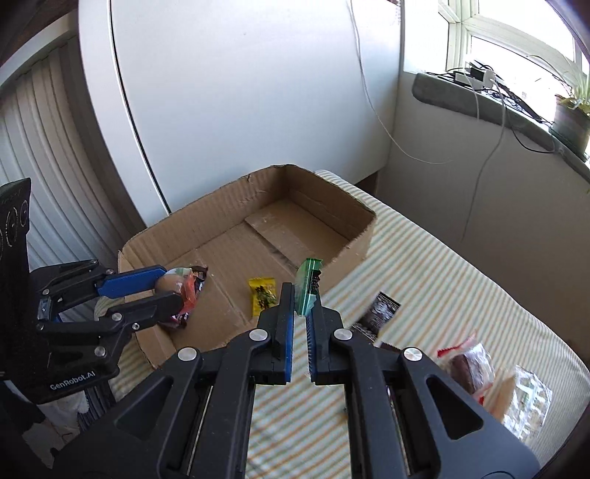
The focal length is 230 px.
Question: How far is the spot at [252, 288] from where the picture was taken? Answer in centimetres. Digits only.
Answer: 22.9

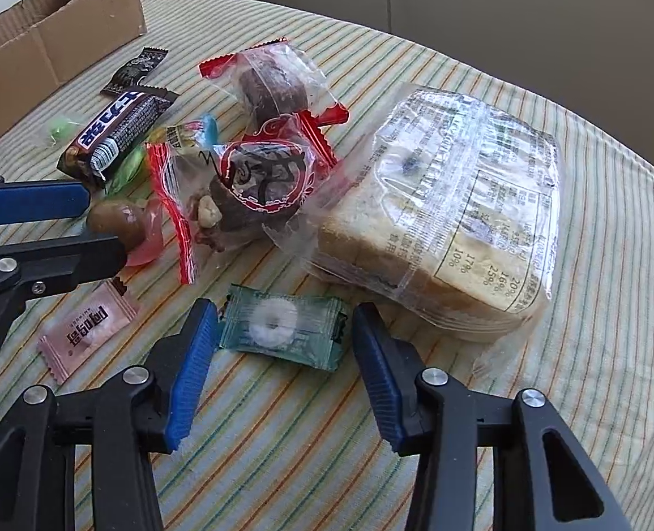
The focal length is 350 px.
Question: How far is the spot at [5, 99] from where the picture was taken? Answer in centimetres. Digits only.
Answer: 14.4

